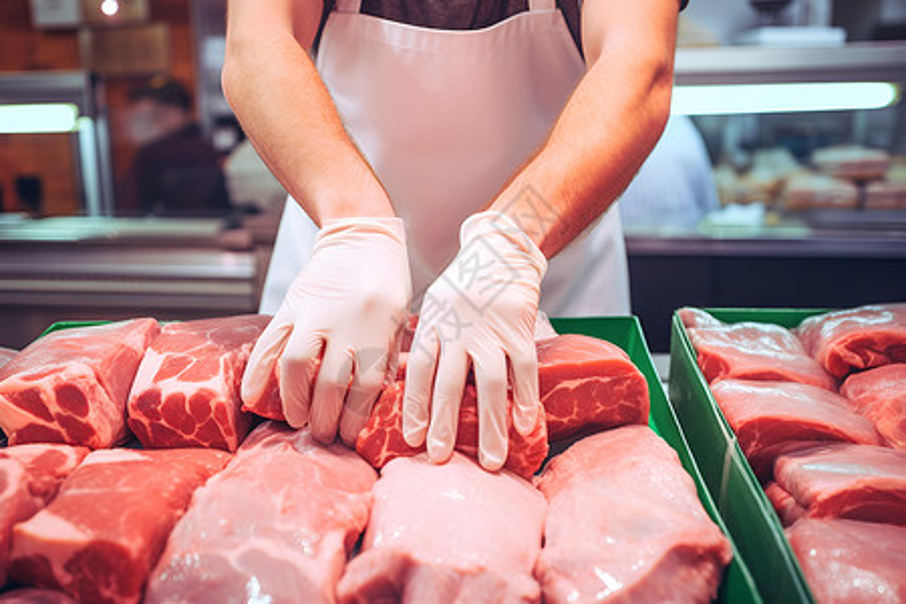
Prompt: How far into the scene is the white latex glove at x=478, y=339, counting from the camera?
Response: ~74.8 cm

Prompt: Between the spot at pixel x=309, y=429 and the spot at pixel x=447, y=514, which is further from where the shot was taken?
Response: the spot at pixel x=309, y=429

Prompt: Need depth of the spot at pixel x=23, y=391 from the camera.
Response: ~77.0 cm

Prompt: How far does the camera sit from the spot at pixel x=516, y=409?
Response: ~75.6 cm

Prompt: how far the spot at pixel x=309, y=429 from the white latex glove at x=478, y=339
Response: ~15.0 cm

